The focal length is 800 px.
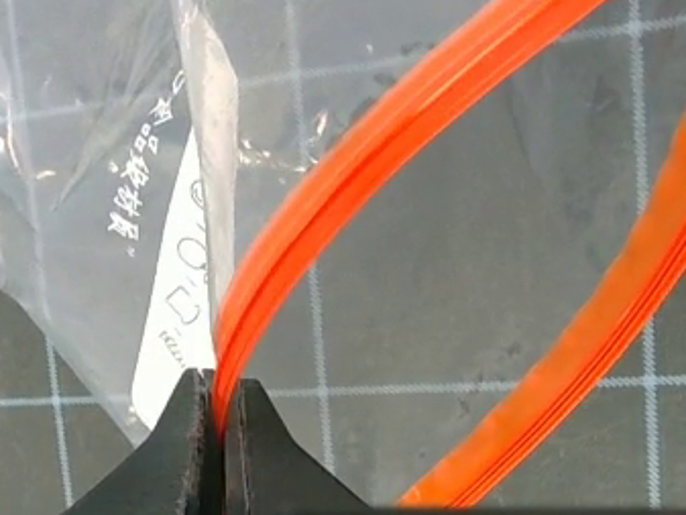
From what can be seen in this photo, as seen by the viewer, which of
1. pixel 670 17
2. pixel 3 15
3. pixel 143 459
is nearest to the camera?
pixel 143 459

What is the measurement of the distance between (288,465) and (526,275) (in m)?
0.179

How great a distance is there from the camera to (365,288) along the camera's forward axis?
27.2 centimetres

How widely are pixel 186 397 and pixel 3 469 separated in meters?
0.210

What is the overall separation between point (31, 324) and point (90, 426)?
0.045 m

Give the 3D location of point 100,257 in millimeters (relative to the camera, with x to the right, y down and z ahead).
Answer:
(-89, 0, 285)

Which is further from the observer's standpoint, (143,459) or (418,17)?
(418,17)

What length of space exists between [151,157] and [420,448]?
0.137 meters

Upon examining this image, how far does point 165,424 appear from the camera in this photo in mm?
116

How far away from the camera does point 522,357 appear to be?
26.6 centimetres

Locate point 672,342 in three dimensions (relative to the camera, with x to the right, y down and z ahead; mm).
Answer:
(101, 27, 259)

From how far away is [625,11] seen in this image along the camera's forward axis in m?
0.254

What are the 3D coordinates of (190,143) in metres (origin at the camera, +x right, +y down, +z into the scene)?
(-0.053, -0.040, 0.276)

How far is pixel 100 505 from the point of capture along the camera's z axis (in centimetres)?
8.3

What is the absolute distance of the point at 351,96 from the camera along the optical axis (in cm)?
26.8

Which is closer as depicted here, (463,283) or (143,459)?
(143,459)

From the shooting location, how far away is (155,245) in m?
0.281

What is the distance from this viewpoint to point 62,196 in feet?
0.932

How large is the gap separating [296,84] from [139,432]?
0.138 m

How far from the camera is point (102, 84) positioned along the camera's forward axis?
11.01 inches

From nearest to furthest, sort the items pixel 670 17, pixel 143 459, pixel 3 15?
pixel 143 459
pixel 670 17
pixel 3 15

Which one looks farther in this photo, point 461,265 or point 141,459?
point 461,265

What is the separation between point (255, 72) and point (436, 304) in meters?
0.098
